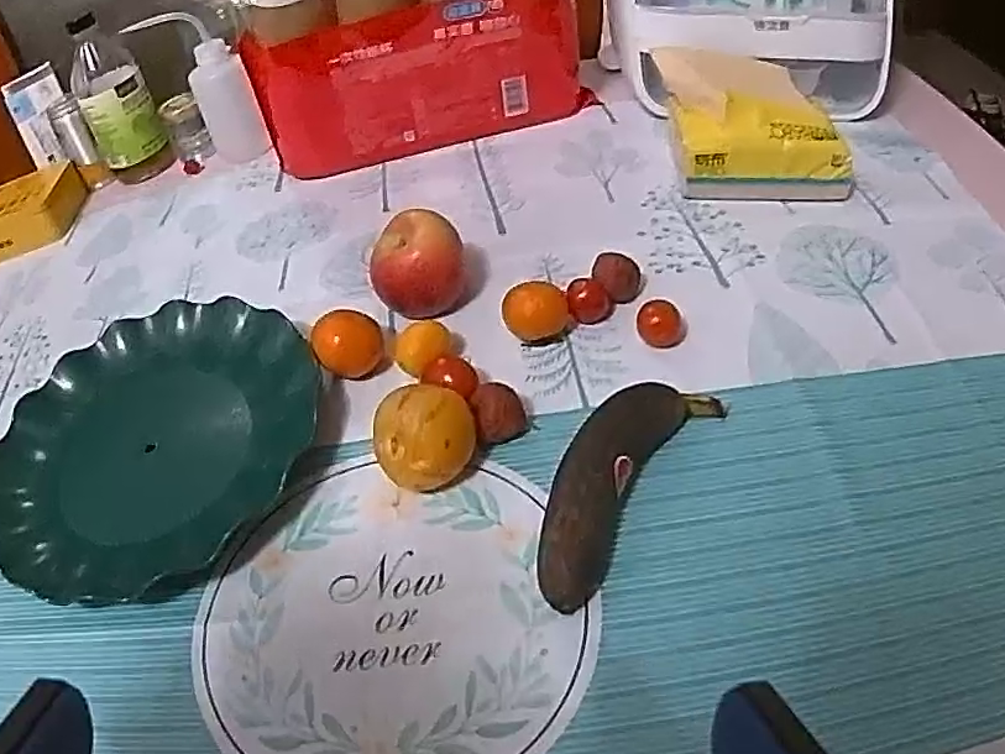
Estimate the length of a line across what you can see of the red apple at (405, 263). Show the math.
Actual size ≈ 6.1 cm
Edges: (368, 263), (464, 263)
Size in pixels = 464 - 368 = 96 px
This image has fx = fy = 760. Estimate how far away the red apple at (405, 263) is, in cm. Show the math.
Distance = focal length * actual size / size in pixels = 760 * 6.1 / 96 = 48.3 cm
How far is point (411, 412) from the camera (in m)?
0.378
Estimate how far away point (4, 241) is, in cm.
69.7
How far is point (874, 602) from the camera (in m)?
0.307
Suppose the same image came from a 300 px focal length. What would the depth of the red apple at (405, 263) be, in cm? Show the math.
Distance = focal length * actual size / size in pixels = 300 * 6.1 / 96 = 19.1 cm
